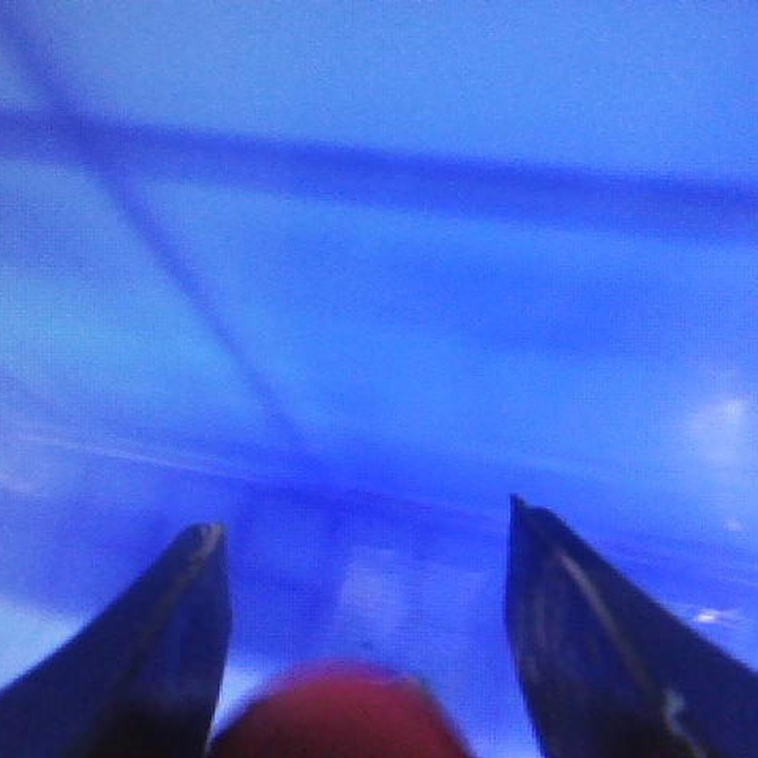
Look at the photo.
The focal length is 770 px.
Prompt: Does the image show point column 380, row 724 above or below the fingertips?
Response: below

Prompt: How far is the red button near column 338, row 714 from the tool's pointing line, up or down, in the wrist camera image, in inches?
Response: down 0.6 inches

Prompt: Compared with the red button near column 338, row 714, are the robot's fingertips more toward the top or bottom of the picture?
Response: top

